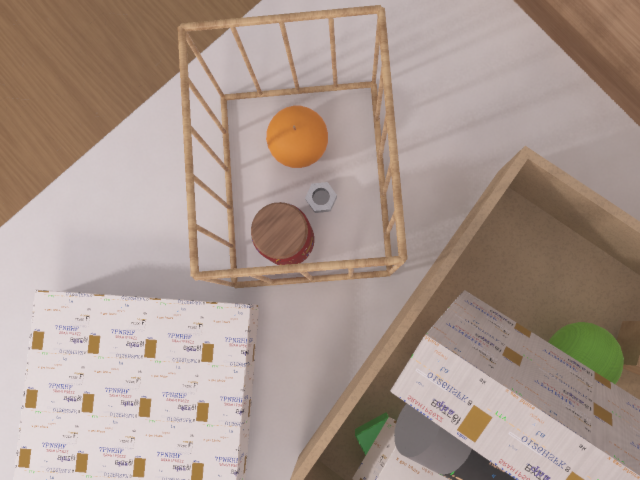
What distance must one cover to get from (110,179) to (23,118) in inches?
35.09

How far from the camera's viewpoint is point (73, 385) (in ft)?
2.29

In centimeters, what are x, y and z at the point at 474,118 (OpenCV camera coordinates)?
(18.3, -14.4, 77.7)

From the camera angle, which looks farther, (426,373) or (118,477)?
(118,477)

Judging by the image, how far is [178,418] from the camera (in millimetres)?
690

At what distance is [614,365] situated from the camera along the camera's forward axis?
26.12 inches

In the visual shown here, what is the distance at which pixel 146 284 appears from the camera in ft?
2.54

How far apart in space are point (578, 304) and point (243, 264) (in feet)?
1.27

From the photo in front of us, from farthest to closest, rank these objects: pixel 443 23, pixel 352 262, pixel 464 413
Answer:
1. pixel 443 23
2. pixel 352 262
3. pixel 464 413

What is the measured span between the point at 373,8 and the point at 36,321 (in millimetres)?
477

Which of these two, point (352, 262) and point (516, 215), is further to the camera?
point (516, 215)

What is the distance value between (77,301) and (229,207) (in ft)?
0.64

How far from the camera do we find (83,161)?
0.79 metres

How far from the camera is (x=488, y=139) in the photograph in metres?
0.77

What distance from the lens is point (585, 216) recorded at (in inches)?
27.10

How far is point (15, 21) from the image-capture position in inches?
61.50

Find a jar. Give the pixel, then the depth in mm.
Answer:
(282, 234), 674 mm

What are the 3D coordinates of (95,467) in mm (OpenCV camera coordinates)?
(-236, 239, 689)
